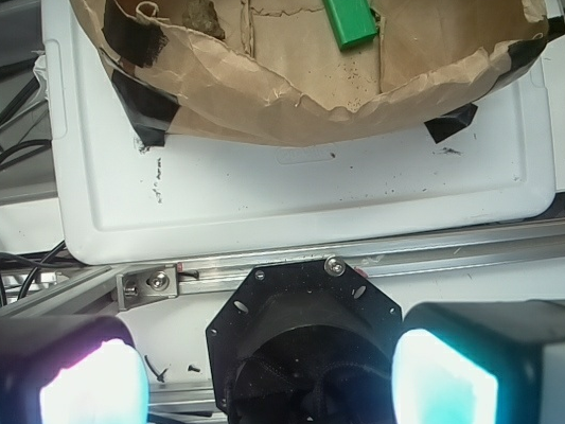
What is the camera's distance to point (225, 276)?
0.276 metres

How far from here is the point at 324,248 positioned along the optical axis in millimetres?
276

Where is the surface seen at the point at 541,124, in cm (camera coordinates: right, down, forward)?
(21.5, -7.2, 28.7)

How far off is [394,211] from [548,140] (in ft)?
0.477

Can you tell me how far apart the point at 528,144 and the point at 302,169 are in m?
0.186

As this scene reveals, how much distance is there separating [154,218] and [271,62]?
158 millimetres

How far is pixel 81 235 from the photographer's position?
27.1cm

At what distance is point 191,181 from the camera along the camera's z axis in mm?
276

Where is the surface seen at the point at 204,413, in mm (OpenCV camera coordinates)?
(-65, 169, 281)

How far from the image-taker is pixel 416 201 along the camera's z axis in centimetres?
27.9

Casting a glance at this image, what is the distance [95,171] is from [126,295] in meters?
0.105

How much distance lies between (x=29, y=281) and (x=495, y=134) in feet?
1.360

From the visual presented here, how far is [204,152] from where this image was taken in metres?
0.277

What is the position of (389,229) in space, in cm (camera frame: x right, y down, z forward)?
(8.3, 1.4, 27.7)

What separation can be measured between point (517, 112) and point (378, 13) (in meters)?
0.141

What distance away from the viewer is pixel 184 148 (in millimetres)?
276

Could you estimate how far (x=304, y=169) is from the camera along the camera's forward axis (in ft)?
0.917

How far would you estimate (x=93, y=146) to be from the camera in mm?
276
